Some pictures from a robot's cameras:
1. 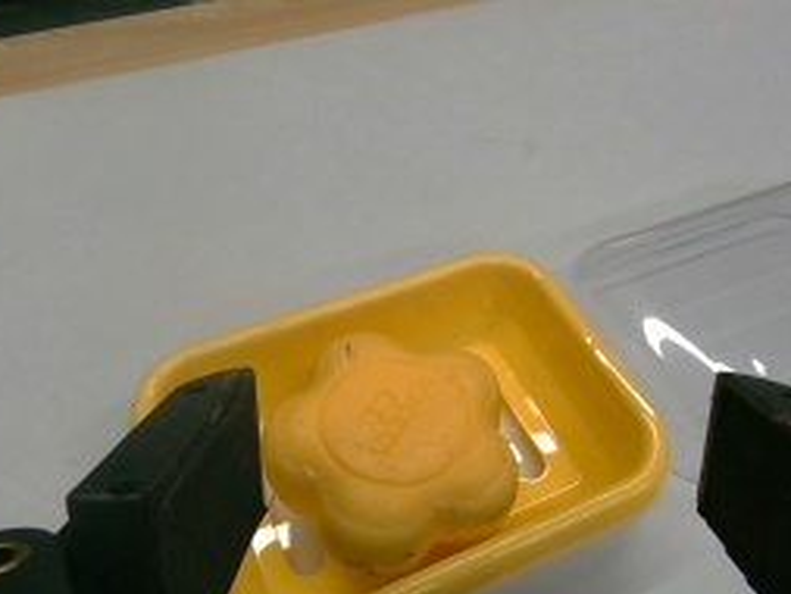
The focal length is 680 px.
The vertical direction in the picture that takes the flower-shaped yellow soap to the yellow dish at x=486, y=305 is up.
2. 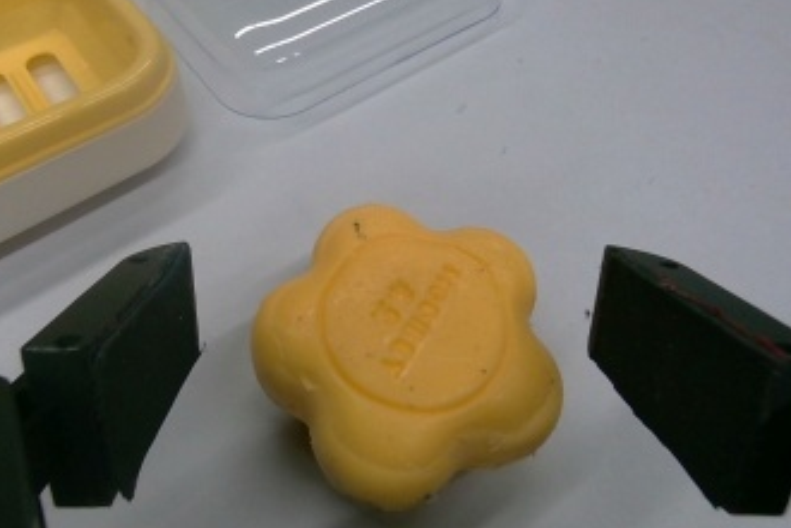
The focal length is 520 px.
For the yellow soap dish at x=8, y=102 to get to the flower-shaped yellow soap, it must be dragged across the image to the right.
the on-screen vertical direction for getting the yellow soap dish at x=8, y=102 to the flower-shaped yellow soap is down
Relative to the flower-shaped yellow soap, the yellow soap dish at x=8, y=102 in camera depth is farther.
